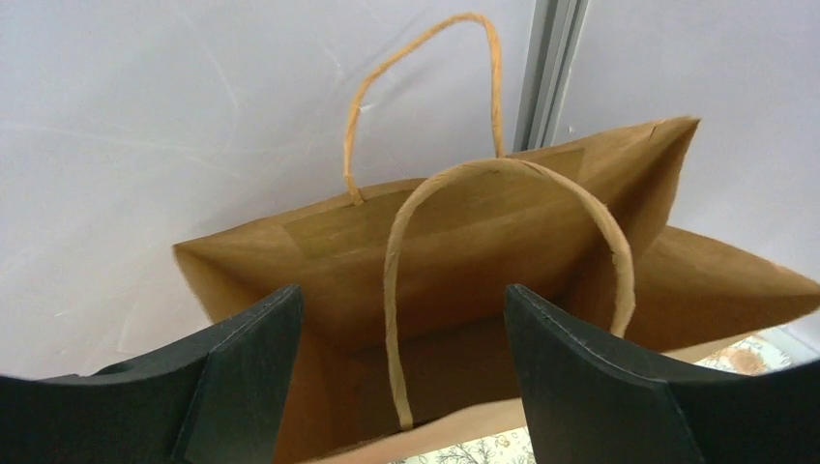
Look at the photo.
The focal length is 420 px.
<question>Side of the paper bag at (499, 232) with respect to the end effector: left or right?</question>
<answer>right</answer>
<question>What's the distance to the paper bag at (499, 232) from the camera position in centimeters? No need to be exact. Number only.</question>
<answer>26</answer>
